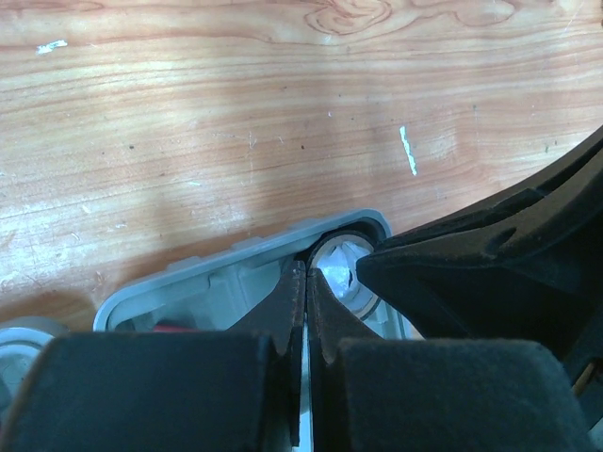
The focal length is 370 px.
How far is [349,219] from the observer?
0.503 feet

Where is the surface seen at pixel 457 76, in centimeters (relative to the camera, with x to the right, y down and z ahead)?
(8.1, -8.2, 19.6)

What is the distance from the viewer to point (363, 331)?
3.35 inches

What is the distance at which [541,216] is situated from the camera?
0.248 ft

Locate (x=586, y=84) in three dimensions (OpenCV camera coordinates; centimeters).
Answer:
(18.2, -9.5, 23.7)

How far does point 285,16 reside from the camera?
15.6 centimetres

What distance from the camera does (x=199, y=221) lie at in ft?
0.505

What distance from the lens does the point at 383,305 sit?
0.179 metres

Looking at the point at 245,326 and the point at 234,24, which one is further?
the point at 234,24

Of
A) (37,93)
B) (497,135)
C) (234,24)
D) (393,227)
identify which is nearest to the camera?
(37,93)

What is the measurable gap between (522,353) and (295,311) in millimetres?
67

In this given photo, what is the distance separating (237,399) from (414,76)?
189 millimetres

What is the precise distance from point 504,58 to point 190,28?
172 millimetres

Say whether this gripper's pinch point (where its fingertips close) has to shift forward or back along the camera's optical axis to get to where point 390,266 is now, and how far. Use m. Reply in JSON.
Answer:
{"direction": "back", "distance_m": 0.018}

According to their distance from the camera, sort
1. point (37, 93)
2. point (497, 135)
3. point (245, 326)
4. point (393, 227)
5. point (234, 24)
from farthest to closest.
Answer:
1. point (497, 135)
2. point (393, 227)
3. point (234, 24)
4. point (37, 93)
5. point (245, 326)

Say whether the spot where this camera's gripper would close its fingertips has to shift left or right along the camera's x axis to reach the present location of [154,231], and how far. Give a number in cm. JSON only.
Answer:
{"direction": "left", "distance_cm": 6.1}

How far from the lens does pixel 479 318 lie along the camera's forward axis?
0.355ft

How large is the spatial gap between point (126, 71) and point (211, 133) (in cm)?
3.7

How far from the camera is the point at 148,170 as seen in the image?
0.144m

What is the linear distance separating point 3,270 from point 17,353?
3.0 cm

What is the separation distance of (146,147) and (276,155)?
53 mm

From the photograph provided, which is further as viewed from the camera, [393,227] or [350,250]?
[393,227]

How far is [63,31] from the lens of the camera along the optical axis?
0.127 metres

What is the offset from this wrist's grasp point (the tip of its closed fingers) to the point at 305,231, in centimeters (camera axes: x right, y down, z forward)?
(0.0, -1.8, 0.0)

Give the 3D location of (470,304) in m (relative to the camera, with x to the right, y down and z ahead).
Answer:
(0.048, 0.022, 0.108)

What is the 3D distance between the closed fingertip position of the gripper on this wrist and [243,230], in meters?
0.035

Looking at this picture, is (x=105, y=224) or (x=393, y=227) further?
(x=393, y=227)
